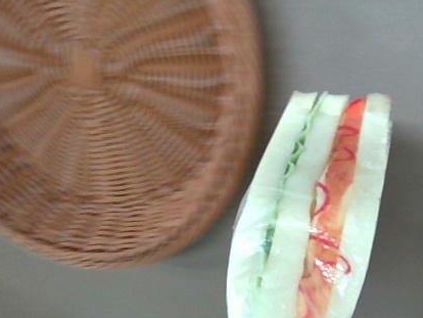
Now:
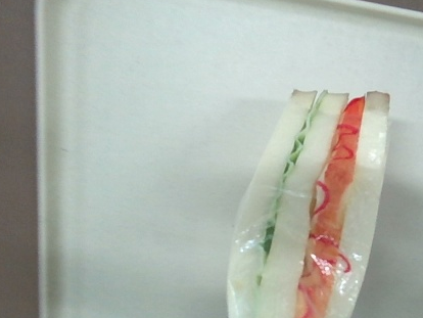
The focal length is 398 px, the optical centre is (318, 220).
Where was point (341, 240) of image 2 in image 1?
moved
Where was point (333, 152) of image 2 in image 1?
moved
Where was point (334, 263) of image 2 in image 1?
moved
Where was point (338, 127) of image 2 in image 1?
moved
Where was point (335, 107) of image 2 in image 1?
moved
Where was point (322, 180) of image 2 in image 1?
moved
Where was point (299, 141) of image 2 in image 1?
moved
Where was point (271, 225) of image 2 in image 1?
moved
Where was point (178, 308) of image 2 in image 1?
out of view
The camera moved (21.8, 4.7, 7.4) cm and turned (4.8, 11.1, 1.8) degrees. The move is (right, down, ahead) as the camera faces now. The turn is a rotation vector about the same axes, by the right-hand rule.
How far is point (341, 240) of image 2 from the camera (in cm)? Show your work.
Match in image 1: it moved, so can't triangulate
Depth by eye ≈ 14.0 cm
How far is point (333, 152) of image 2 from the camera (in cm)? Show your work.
Match in image 1: it moved, so can't triangulate
Depth by eye ≈ 16.3 cm
